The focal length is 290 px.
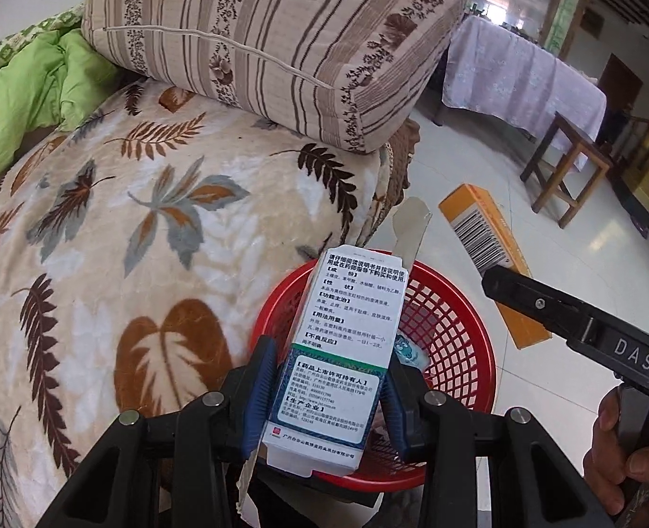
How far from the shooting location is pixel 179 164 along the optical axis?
1.082 ft

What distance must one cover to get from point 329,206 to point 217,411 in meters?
0.28

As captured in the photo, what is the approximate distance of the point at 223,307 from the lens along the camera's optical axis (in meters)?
0.23

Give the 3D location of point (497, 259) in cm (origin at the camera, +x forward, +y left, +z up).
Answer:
(14.6, -9.9, 0.3)

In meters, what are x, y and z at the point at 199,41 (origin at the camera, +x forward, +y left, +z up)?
(0.333, 0.200, 0.355)

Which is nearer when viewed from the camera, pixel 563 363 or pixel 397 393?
pixel 397 393

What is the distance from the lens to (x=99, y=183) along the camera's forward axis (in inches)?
11.59

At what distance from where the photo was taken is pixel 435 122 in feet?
5.03

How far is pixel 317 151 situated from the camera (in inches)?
14.73

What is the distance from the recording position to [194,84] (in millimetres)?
424

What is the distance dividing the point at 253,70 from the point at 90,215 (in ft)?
0.94

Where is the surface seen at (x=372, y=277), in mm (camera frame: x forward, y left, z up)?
(106, -18, -5)

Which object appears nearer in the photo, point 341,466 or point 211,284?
point 341,466

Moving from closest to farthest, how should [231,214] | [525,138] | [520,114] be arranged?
1. [231,214]
2. [520,114]
3. [525,138]

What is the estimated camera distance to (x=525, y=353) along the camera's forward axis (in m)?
0.70

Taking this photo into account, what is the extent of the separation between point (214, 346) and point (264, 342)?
129 mm

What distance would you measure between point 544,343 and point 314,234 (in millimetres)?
897

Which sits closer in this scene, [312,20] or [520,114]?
[312,20]

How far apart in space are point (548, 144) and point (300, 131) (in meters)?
1.50

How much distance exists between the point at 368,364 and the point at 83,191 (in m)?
0.41

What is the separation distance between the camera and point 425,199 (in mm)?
1045

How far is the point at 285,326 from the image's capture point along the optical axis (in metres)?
0.24

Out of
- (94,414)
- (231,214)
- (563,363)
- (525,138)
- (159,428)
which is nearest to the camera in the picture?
(159,428)
